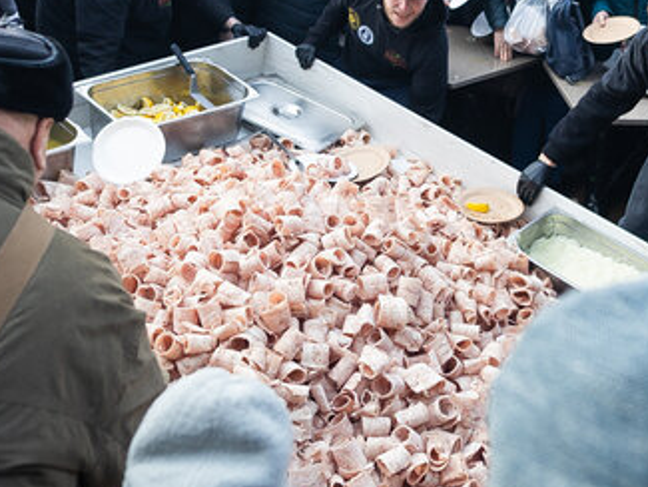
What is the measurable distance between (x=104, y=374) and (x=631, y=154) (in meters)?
4.33

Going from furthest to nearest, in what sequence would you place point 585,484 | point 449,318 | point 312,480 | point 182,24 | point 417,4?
point 182,24, point 417,4, point 449,318, point 312,480, point 585,484

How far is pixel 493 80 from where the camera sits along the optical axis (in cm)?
512

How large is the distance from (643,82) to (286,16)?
7.54 feet

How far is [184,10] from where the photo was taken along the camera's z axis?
4.74 m

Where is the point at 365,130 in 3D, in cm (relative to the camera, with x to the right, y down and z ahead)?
(21, -54, 393)

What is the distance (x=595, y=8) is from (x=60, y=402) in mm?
4264

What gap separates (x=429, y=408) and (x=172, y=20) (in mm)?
3084

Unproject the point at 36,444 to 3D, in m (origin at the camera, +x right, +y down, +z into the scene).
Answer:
(-0.48, 0.33, 1.52)

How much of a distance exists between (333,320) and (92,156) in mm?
1521

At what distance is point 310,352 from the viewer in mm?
2487

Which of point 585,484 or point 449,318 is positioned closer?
point 585,484

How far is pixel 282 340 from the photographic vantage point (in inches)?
97.8

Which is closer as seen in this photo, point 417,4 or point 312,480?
point 312,480

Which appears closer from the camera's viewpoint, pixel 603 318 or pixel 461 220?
pixel 603 318

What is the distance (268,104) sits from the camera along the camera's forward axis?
4.16m

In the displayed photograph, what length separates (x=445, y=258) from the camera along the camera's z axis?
2.97m

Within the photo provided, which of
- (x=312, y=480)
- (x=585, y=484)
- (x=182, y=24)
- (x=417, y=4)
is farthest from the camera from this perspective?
(x=182, y=24)

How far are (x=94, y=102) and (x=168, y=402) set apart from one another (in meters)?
2.93

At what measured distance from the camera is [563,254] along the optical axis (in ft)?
10.4

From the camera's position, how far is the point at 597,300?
853 millimetres

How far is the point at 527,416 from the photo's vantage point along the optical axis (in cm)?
84

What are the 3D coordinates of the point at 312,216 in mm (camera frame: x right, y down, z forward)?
(-34, -101, 2936)
